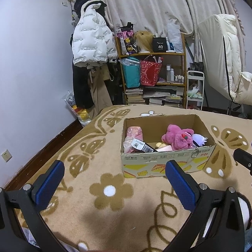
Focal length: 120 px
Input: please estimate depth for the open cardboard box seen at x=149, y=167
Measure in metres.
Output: Roughly 0.280 m
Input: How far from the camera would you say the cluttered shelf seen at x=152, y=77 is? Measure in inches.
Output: Roughly 43.0 in
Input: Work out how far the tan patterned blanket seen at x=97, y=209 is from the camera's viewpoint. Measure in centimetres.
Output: Roughly 23.4 cm
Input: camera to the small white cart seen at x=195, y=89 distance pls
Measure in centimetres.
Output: Roughly 109.2 cm
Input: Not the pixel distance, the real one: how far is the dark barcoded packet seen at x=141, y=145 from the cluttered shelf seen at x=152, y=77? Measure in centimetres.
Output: Roughly 101.6 cm
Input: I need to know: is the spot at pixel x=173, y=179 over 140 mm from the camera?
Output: No
